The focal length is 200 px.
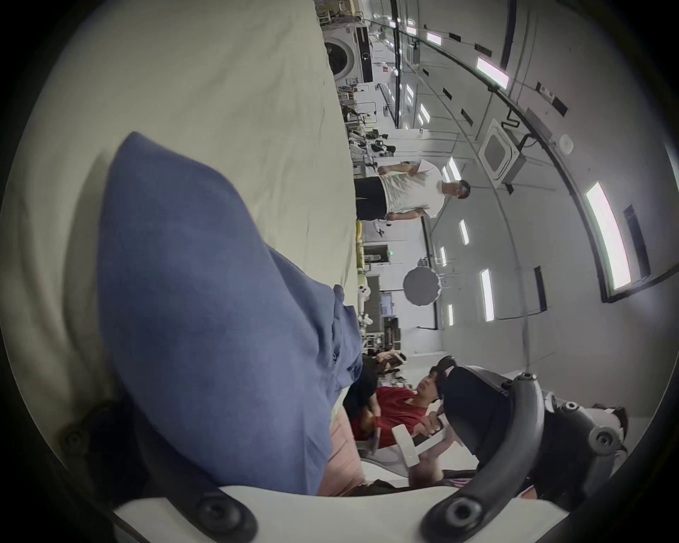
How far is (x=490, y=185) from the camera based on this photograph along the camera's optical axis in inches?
162.96

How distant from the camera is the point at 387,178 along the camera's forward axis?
1770mm

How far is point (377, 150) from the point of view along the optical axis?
174.03 inches

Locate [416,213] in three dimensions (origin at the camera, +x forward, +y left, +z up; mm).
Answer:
(1968, -808, 617)

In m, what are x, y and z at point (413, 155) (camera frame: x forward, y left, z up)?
(6.481, -2.788, 4.459)

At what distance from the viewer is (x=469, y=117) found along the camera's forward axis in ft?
17.163

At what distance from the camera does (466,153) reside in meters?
6.044

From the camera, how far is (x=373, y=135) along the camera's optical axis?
4945 millimetres

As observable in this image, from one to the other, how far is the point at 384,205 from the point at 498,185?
302.9 centimetres

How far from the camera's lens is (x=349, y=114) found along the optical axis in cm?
645.4

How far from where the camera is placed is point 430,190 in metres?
1.777

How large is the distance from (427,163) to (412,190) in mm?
343

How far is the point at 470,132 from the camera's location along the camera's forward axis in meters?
5.553

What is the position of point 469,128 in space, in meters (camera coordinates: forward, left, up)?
(5.525, -5.176, 5.759)
